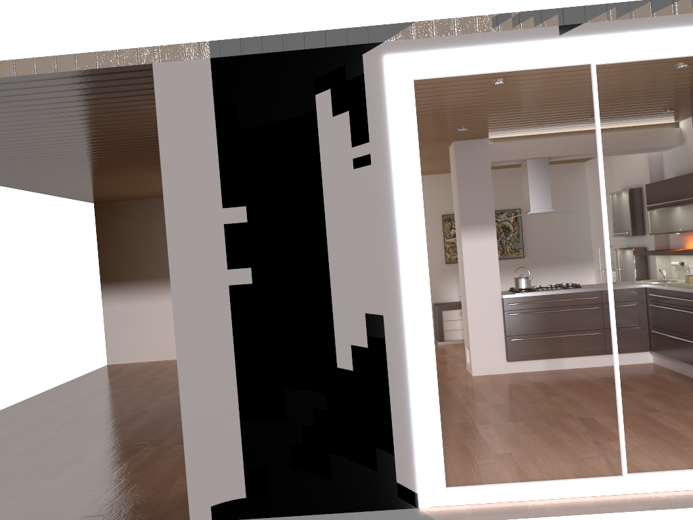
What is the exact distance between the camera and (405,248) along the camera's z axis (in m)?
3.46

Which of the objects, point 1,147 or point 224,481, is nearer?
point 224,481

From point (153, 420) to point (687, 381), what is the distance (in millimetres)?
5291

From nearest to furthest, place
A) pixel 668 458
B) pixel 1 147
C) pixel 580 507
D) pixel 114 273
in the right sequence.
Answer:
pixel 580 507, pixel 668 458, pixel 1 147, pixel 114 273

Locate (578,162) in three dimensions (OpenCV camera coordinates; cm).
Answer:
(377, -157, 972)

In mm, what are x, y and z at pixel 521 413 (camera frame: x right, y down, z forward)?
(1526, 1337, 5234)

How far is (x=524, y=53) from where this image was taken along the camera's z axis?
3432 mm

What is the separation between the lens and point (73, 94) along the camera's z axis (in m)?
3.98

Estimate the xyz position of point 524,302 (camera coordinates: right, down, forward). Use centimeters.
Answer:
(201, 48, 675)

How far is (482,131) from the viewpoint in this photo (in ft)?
21.0

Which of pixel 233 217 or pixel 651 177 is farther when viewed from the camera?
pixel 651 177

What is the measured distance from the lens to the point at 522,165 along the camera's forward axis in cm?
710

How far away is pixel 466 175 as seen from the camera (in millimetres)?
6872

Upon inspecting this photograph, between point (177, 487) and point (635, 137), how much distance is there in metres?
5.96

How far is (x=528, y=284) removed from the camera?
687 cm

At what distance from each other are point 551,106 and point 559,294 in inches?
89.0

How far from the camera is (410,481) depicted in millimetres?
3475

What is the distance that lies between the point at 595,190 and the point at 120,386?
7.58 m

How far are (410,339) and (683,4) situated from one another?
2.45 m

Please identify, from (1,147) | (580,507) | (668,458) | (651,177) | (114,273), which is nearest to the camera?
(580,507)

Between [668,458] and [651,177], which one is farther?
[651,177]

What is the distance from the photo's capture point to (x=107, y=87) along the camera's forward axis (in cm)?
389

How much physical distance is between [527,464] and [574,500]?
58 centimetres
